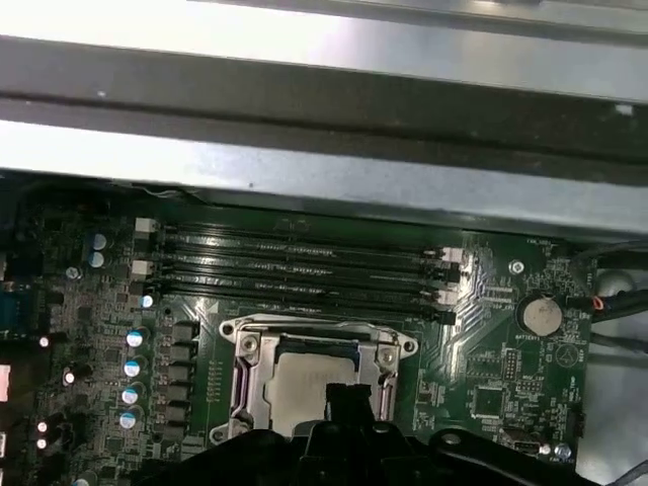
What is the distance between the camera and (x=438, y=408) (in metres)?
0.21

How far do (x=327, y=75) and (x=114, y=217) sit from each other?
18.3 cm

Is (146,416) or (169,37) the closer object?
(146,416)

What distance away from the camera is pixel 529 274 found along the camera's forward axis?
0.21m

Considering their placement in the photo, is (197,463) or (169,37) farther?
(169,37)

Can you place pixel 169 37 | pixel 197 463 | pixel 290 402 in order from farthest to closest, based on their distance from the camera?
pixel 169 37
pixel 290 402
pixel 197 463

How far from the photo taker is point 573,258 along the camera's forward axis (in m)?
0.21

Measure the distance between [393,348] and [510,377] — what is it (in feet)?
0.22

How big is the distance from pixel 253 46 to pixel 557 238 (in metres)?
0.20

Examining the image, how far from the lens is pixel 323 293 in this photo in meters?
0.21

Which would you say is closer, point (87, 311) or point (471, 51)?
point (87, 311)

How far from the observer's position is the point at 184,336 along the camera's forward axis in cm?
20.0

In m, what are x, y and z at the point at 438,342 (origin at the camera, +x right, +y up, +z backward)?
(0.061, -0.050, -0.209)

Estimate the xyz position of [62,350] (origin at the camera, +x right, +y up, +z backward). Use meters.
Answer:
(-0.134, -0.053, -0.206)

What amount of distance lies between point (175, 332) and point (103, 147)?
159 mm

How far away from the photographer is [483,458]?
10.1 cm

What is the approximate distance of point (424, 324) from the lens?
0.685 feet

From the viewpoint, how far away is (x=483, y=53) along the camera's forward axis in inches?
9.25

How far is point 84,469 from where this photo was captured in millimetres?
207

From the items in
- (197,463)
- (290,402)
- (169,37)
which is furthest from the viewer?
(169,37)

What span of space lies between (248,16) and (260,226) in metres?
0.13

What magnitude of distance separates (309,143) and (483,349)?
0.615ft

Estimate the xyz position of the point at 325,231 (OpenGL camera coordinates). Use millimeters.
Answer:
(2, 8, -206)
